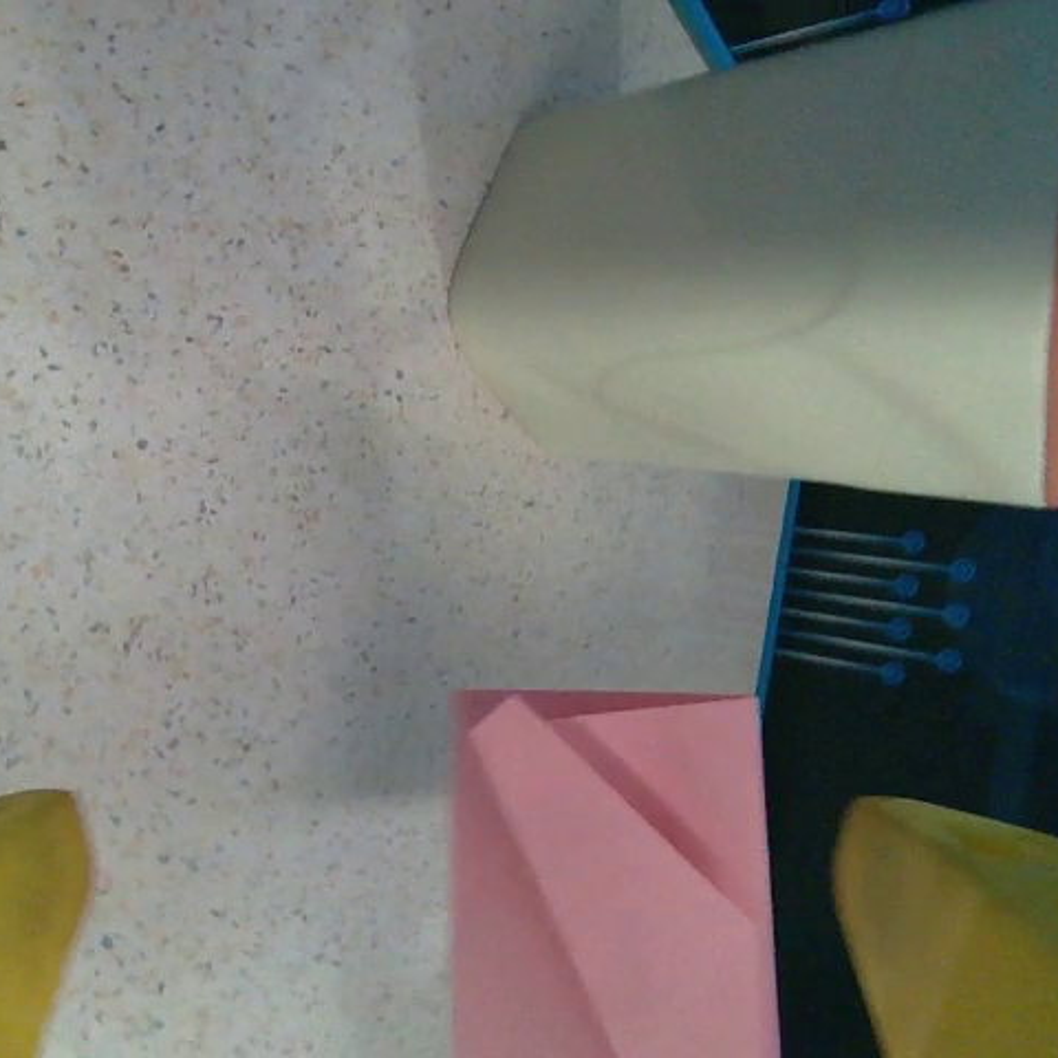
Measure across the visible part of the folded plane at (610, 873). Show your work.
Real size ≈ 9.3 cm
Opposite edges: (452, 873), (768, 873)
Apparent size = 768 - 452 = 316 px
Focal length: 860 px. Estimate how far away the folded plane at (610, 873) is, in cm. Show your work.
Distance from the camera = focal length * real size / apparent size = 860 * 9.3 / 316 = 25.3 cm
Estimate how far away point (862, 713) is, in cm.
72.7
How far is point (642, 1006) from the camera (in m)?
0.23
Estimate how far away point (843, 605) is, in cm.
75.1
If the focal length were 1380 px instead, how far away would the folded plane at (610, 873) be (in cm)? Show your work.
Distance from the camera = focal length * real size / apparent size = 1380 * 9.3 / 316 = 40.6 cm
